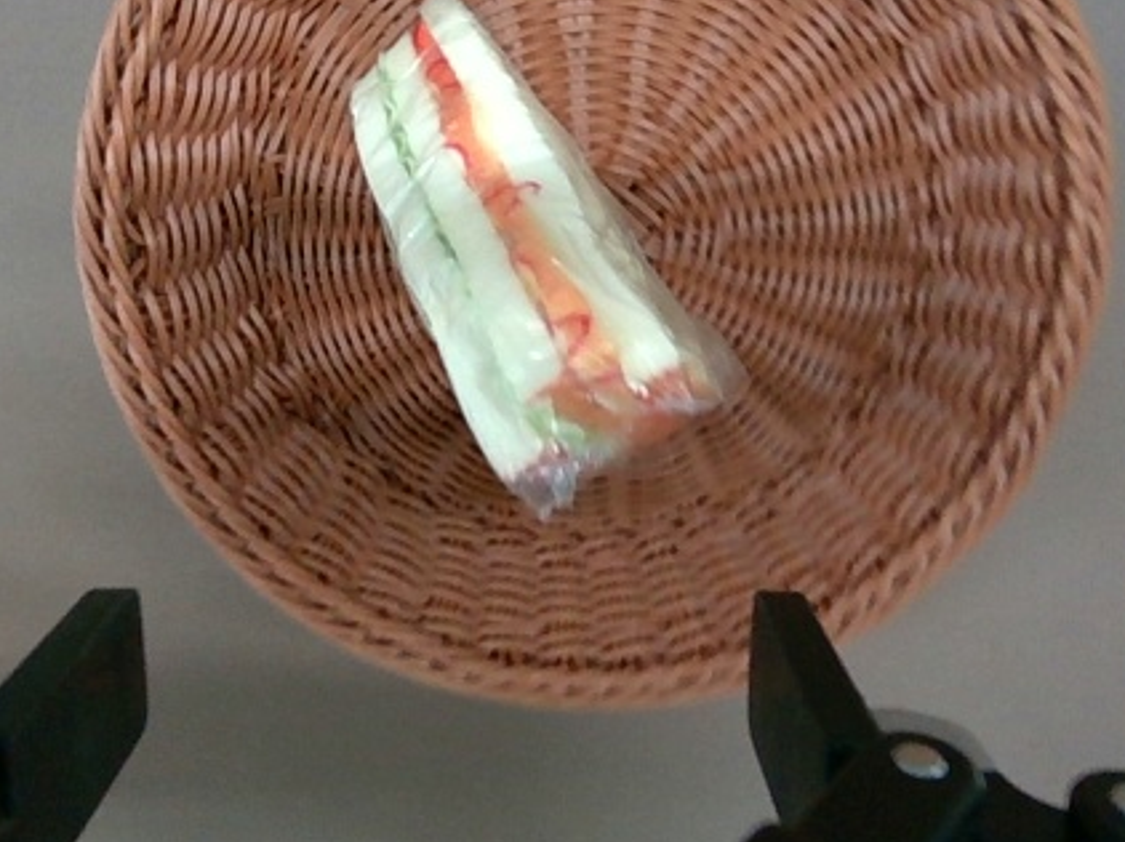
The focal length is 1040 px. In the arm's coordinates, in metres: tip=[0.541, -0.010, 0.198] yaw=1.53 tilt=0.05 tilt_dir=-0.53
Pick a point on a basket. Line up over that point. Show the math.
Basket: at (929, 99)
Going straight down, the gripper lands at: (482, 451)
Gap right in the image ≈ 0.132 m
Gap up in the image ≈ 0.068 m
Image right, in the arm's axes = (cos(yaw), sin(yaw)) = (cos(1.53), sin(1.53)) = (0.041, 0.999)
Image up, in the arm's axes = (-sin(yaw), cos(yaw)) = (-0.999, 0.041)
Move = gap right × image right + gap up × image up = 0.132 × (0.041, 0.999) + 0.068 × (-0.999, 0.041) = (-0.063, 0.135) m
Target = tip + move = (0.541, -0.010) + (-0.063, 0.135) = (0.478, 0.125) m
Distance to move = √((-0.063)² + 0.135²) = 0.149 m
Lined up already (within 0.02 m)? 0.149 ≥ 0.02, so no
